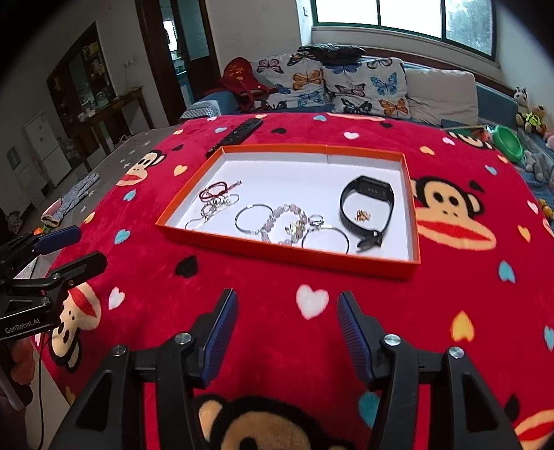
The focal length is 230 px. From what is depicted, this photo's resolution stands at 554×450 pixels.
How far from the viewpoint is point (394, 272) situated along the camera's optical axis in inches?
7.24

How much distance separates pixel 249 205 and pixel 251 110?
1452 millimetres

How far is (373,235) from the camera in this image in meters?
0.213

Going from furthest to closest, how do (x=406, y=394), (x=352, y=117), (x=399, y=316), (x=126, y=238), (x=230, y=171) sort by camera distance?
(x=352, y=117) > (x=230, y=171) > (x=126, y=238) > (x=399, y=316) > (x=406, y=394)

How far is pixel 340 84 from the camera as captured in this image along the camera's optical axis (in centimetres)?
136.1

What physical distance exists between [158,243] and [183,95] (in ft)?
9.604

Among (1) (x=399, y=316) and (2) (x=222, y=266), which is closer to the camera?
(1) (x=399, y=316)

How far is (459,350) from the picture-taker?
0.056m

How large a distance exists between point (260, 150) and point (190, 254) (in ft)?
0.668

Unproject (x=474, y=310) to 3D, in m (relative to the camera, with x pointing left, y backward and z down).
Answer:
(-0.191, -0.148, 0.082)

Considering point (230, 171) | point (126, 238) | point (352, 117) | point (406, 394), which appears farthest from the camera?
point (352, 117)

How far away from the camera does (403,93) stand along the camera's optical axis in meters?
1.234

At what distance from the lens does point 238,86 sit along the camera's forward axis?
4.604ft

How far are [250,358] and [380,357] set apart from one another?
134mm

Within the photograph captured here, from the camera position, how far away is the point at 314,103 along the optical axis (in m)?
1.485

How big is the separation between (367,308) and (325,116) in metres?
0.447

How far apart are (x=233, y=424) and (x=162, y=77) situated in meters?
2.908

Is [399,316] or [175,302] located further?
[175,302]

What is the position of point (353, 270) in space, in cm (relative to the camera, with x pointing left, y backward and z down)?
(-7.1, -20.0, 4.2)

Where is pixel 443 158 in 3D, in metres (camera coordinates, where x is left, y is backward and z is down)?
(-0.303, -0.325, -0.127)

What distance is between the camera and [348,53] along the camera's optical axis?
4.104 feet

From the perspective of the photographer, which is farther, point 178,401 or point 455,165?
point 455,165

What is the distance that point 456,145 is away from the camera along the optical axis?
13.98 inches
